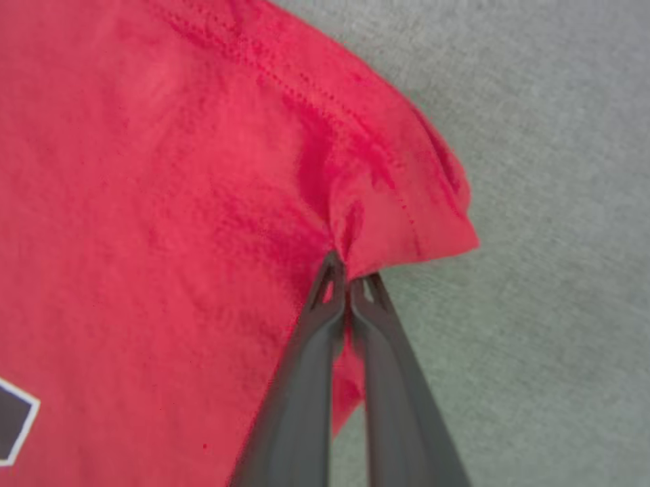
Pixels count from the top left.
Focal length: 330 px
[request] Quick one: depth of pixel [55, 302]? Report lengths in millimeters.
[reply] Roughly 113 millimeters.
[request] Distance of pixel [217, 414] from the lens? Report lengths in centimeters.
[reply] Somewhere near 11.8 centimeters.
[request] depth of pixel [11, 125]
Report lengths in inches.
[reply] It's 4.2 inches away.
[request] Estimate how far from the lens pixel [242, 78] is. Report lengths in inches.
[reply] Estimated at 4.2 inches.
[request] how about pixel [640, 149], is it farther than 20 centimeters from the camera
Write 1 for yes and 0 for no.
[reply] 0
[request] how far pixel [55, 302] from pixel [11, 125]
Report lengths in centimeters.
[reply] Approximately 5.9 centimeters.
